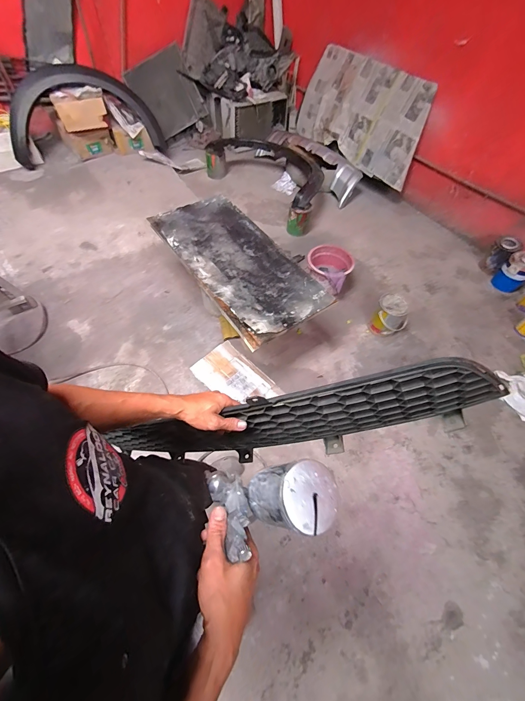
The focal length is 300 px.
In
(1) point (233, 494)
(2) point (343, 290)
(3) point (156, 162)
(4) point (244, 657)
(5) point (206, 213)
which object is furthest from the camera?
(3) point (156, 162)

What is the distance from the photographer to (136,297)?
71.01 inches

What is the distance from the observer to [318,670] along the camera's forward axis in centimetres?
97.6

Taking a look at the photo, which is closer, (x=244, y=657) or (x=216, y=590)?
(x=216, y=590)

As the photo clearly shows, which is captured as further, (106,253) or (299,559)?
(106,253)

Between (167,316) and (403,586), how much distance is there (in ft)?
5.405

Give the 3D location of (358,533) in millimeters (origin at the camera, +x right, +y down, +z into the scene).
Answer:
(391, 743, 1214)

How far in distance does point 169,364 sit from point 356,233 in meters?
1.614

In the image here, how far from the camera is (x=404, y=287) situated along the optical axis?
6.553 ft

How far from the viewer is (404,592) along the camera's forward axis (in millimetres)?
1112

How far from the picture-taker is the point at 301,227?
2138 millimetres

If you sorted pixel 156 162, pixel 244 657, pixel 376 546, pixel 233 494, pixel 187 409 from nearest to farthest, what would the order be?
pixel 233 494 < pixel 187 409 < pixel 244 657 < pixel 376 546 < pixel 156 162

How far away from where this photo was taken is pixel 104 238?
2.028m

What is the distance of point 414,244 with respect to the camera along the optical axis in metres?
2.200

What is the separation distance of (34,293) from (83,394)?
1.709 metres

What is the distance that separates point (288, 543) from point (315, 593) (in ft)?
0.591

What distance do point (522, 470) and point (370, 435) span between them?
68.3cm

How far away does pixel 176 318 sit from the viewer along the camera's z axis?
1.742m

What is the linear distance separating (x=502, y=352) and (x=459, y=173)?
1263 mm

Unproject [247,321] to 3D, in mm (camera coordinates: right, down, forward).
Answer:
(-63, -125, 1292)

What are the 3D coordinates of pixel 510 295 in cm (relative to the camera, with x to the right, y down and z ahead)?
(156.4, -34.6, 193.2)

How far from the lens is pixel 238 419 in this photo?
21.31 inches

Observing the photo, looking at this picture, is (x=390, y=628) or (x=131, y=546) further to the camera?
(x=390, y=628)
